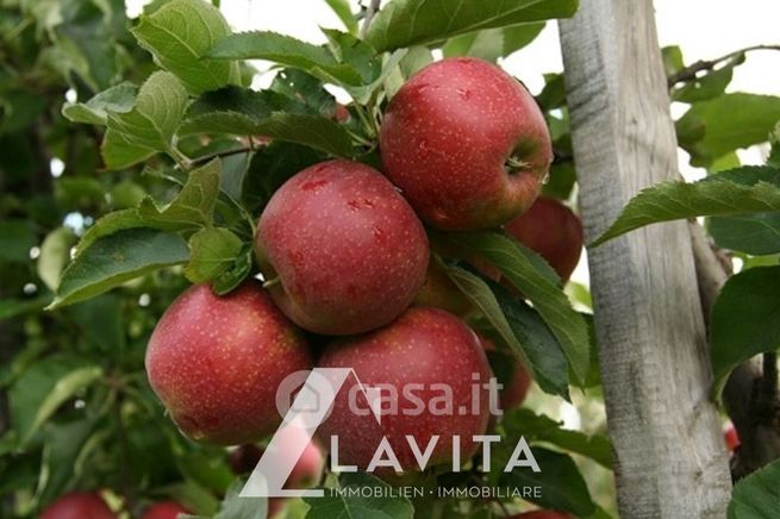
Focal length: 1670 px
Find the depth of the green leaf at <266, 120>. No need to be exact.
726 millimetres

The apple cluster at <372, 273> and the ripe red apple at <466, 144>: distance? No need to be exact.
70 millimetres

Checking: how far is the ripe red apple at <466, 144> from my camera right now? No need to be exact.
729 millimetres

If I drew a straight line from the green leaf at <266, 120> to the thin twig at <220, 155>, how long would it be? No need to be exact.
72 millimetres

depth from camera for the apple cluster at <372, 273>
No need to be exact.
719 millimetres

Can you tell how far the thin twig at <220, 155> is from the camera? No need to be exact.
792 millimetres

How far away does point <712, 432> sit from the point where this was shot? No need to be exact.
755 millimetres

